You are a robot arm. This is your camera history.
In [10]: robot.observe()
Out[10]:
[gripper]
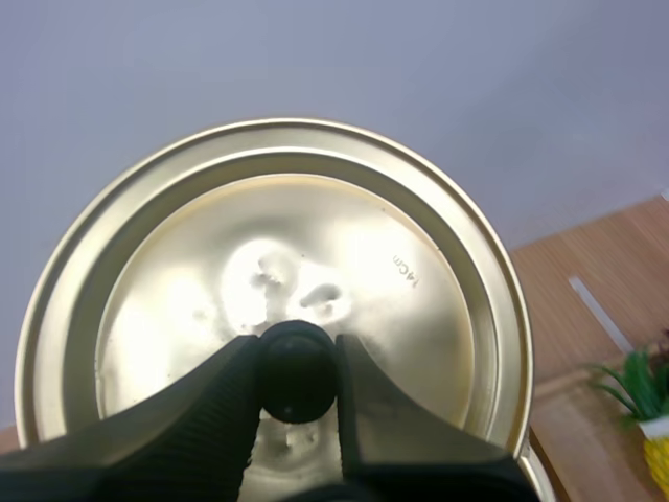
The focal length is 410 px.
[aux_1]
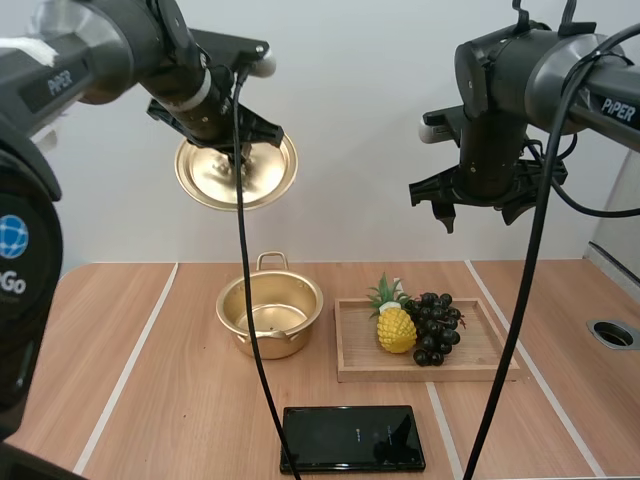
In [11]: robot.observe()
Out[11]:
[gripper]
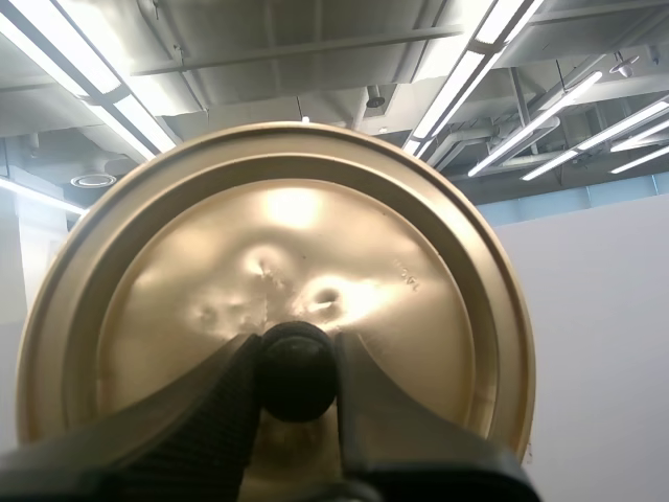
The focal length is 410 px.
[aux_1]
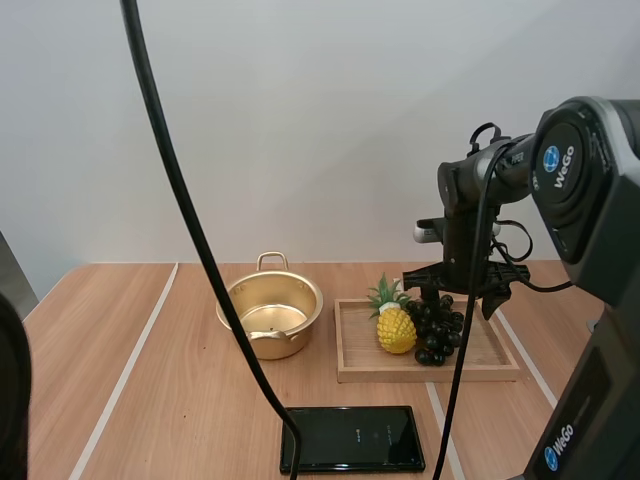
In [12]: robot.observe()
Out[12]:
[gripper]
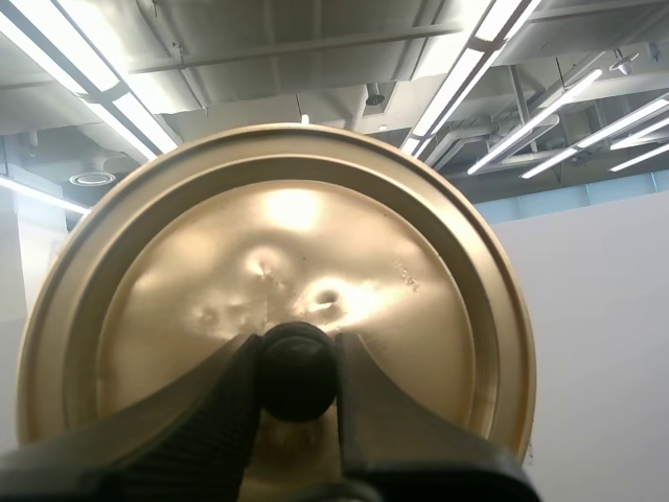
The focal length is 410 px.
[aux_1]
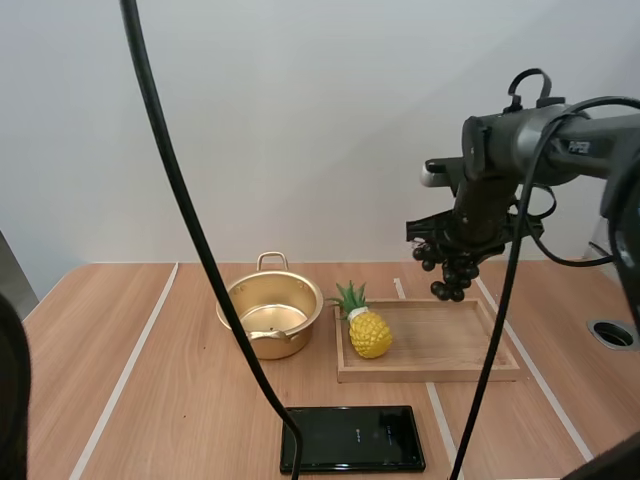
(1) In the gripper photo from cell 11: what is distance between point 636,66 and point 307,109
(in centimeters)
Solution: 262.2 cm
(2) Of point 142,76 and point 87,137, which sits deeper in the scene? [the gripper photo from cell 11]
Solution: Point 87,137
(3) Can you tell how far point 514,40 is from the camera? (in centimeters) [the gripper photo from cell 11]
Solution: 227.8 cm
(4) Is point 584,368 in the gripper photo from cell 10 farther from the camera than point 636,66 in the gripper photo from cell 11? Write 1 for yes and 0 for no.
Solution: 0
